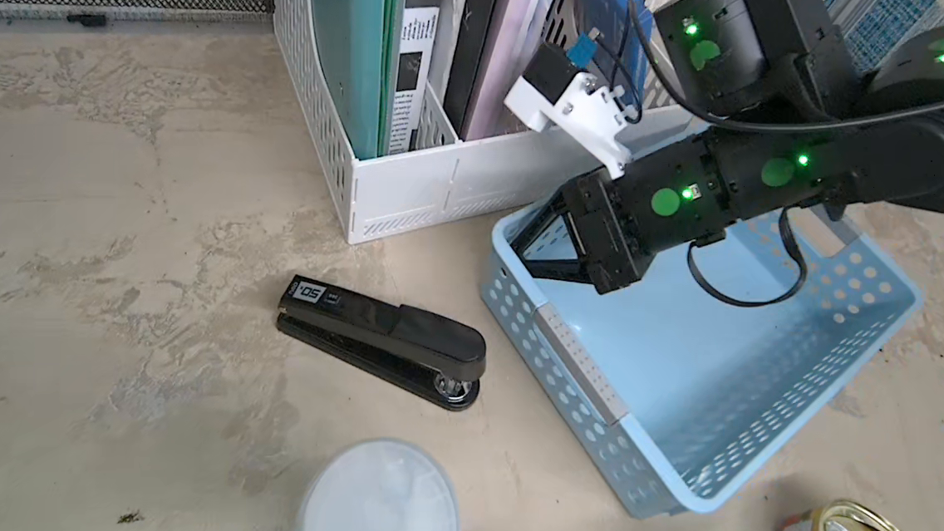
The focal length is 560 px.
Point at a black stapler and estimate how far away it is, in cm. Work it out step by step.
Pixel: (421, 351)
Endpoints: (287, 288), (479, 377)
Apparent size = √((479 - 287)² + (377 - 288)²) = 212 px
Real size ≈ 14.3 cm
Distance from the camera = focal length × real size / apparent size = 560 × 14.3 / 212 = 37.8 cm
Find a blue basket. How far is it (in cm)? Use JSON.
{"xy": [681, 382], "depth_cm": 44.2}
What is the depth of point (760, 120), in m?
0.288
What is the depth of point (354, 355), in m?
0.396
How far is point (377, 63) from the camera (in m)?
0.330
